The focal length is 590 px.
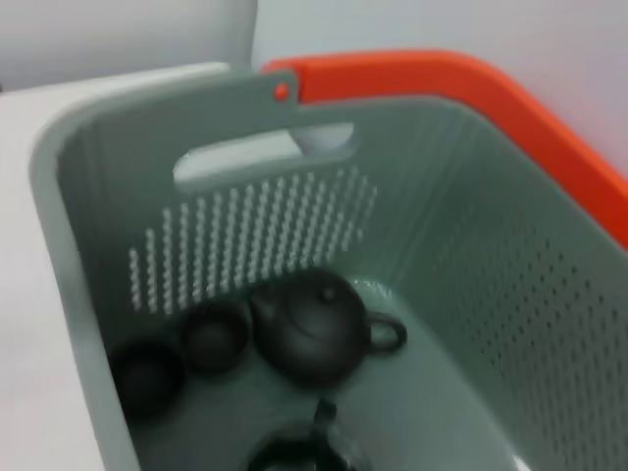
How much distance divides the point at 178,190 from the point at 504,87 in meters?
0.18

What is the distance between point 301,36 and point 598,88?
298 mm

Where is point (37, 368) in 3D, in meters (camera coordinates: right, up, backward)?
(-0.182, -0.085, -0.388)

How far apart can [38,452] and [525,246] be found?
12.16 inches

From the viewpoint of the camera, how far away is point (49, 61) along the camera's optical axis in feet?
1.84

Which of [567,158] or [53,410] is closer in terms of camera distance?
[567,158]

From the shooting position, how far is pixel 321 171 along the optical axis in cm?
34.6

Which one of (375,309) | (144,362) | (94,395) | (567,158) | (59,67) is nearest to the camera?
(94,395)

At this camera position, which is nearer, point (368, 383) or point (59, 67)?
point (368, 383)

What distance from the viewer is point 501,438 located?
387 millimetres

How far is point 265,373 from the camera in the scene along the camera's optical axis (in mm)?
382

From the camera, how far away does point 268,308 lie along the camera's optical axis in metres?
0.36

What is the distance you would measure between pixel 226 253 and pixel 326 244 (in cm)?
7.6

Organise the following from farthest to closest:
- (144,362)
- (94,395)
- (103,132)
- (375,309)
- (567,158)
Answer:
(375,309), (144,362), (567,158), (103,132), (94,395)

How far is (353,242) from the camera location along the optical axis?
41.2 centimetres

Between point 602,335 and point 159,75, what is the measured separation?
0.48 m

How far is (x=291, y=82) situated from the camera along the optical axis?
0.29 meters

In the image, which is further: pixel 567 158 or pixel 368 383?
pixel 368 383

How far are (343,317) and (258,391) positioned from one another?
0.07 meters

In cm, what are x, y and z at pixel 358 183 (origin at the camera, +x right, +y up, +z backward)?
(2.4, 3.4, -37.0)

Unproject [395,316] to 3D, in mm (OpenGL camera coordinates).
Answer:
(56, -58, -434)

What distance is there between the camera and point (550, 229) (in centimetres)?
31.8

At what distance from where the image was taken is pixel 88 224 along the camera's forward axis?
10.78 inches
